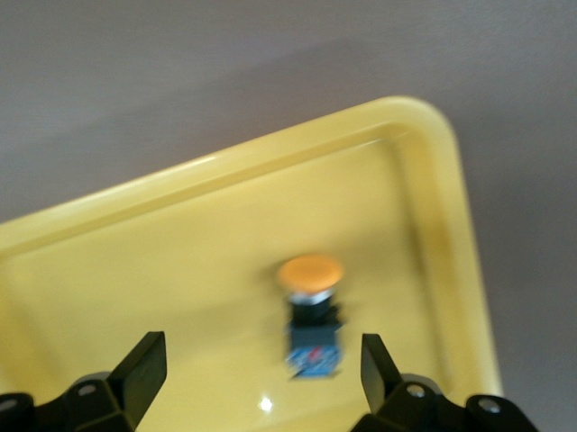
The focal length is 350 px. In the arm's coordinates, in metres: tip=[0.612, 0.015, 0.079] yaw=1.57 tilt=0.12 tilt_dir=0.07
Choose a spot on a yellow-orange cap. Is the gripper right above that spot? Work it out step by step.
Yellow-orange cap: pixel (309, 274)
Spot straight below the gripper: (272, 274)
Offset right in the picture: about 0.024 m
Offset up in the picture: about 0.010 m
Picture right, in the arm's axes = (cos(yaw), sin(yaw)) = (cos(1.57), sin(1.57)) = (0.001, 1.000)
Picture up, in the arm's axes = (-sin(yaw), cos(yaw)) = (-1.000, 0.001)
Move = offset right * picture right + offset up * picture up = 0.024 * (0.001, 1.000) + 0.010 * (-1.000, 0.001) = (-0.010, 0.024) m
Target = tip + move = (0.612, 0.015) + (-0.010, 0.024) = (0.602, 0.039) m
Distance to move = sqrt((-0.010)^2 + 0.024^2) = 0.026 m
Lined up (within 0.02 m)? 0.026 >= 0.02, so no
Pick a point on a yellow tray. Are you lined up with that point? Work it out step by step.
Yellow tray: pixel (175, 251)
Spot straight below the gripper: (272, 274)
Offset right in the picture: about -0.066 m
Offset up in the picture: about 0.019 m
Picture right, in the arm's axes = (cos(yaw), sin(yaw)) = (cos(1.57), sin(1.57)) = (0.001, 1.000)
Picture up, in the arm's axes = (-sin(yaw), cos(yaw)) = (-1.000, 0.001)
Move = offset right * picture right + offset up * picture up = -0.066 * (0.001, 1.000) + 0.019 * (-1.000, 0.001) = (-0.019, -0.066) m
Target = tip + move = (0.612, 0.015) + (-0.019, -0.066) = (0.593, -0.051) m
Distance to move = sqrt((-0.019)^2 + (-0.066)^2) = 0.069 m
Lined up (within 0.02 m)? 0.069 >= 0.02, so no
